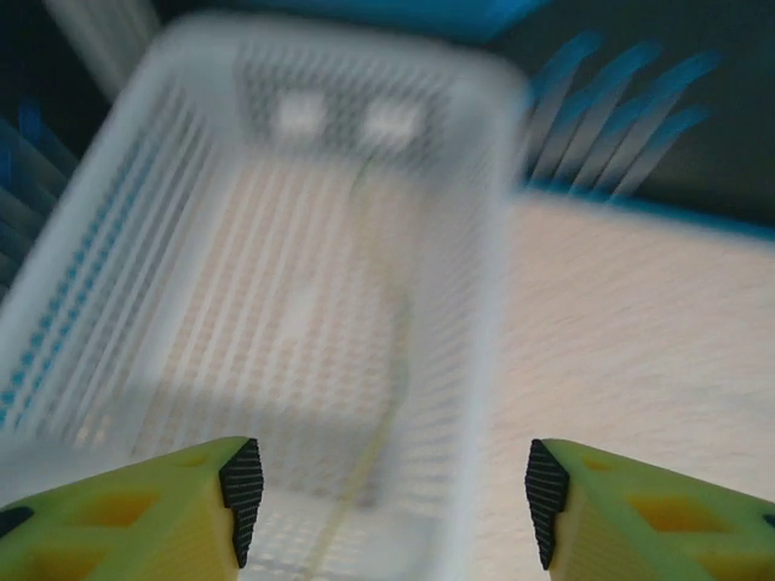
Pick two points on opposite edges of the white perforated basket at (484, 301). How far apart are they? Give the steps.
Real size: about 26.6 cm
Edges: (22, 268), (495, 329)
Apparent size = sqrt((495 - 22)^2 + (329 - 268)^2) = 477 px
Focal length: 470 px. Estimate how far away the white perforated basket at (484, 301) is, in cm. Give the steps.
Distance from the camera = focal length * real size / apparent size = 470 * 26.6 / 477 = 26.2 cm
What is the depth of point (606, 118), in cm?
35.5
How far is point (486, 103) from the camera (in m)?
0.329
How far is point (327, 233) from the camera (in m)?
0.393
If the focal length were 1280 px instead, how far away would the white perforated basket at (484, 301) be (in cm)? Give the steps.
Distance from the camera = focal length * real size / apparent size = 1280 * 26.6 / 477 = 71.4 cm
